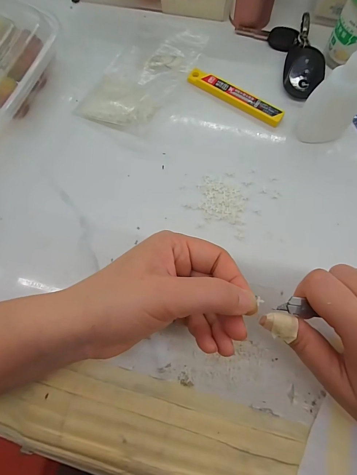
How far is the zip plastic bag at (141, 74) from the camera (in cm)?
28.8
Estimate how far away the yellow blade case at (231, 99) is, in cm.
28.2
